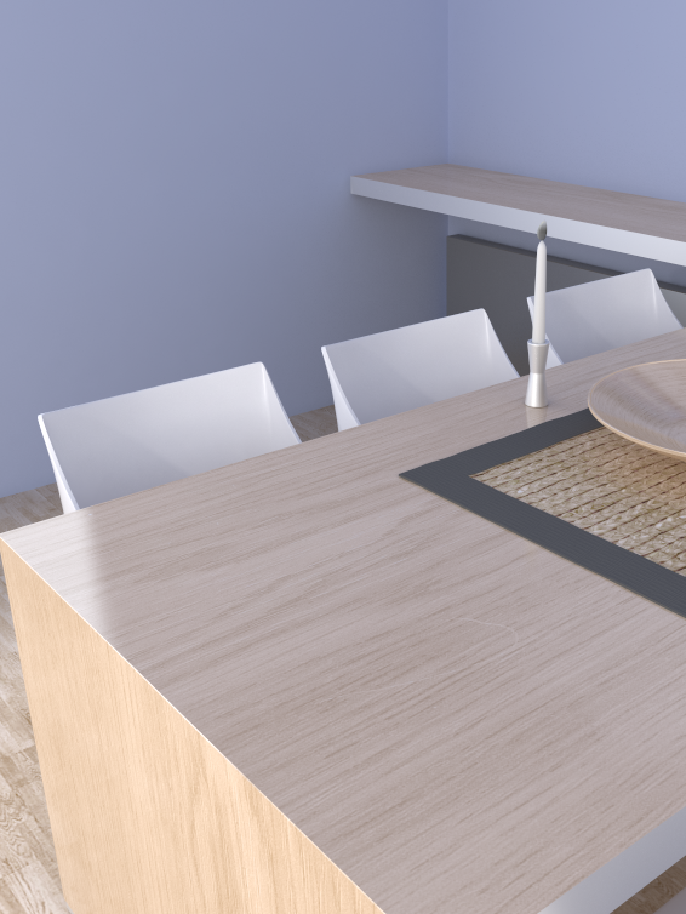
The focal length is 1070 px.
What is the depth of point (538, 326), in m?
1.96
